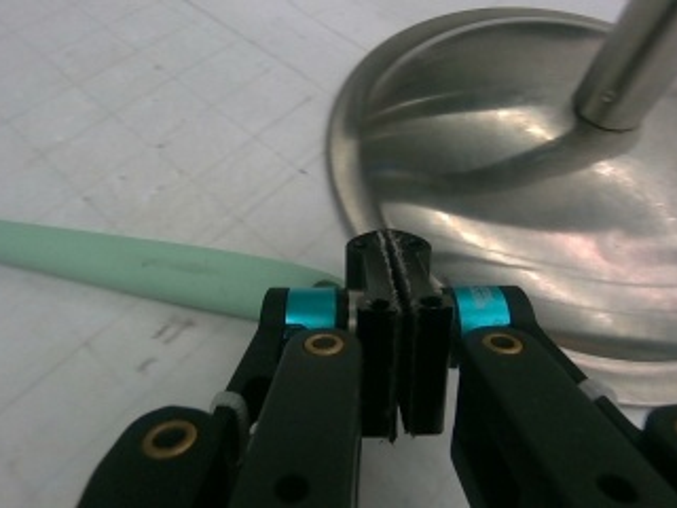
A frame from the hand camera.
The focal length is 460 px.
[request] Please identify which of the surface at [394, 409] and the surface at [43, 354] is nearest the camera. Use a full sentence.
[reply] Of the two, the surface at [394, 409] and the surface at [43, 354], the one nearest the camera is the surface at [394, 409].
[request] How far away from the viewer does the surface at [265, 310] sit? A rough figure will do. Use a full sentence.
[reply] From the viewpoint of this photo, the surface at [265, 310] is 8 centimeters away.
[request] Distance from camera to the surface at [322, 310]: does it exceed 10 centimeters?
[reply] no
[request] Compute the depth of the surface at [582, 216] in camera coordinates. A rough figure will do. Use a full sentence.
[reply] The surface at [582, 216] has a depth from the camera of 12 centimeters.
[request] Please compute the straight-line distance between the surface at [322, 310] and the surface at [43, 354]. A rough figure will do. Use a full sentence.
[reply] The distance of the surface at [322, 310] from the surface at [43, 354] is about 7 centimeters.
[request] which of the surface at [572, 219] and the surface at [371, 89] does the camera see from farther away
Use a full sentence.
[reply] Comparing how far the surface at [572, 219] and the surface at [371, 89] are from the camera, the farther is the surface at [371, 89].
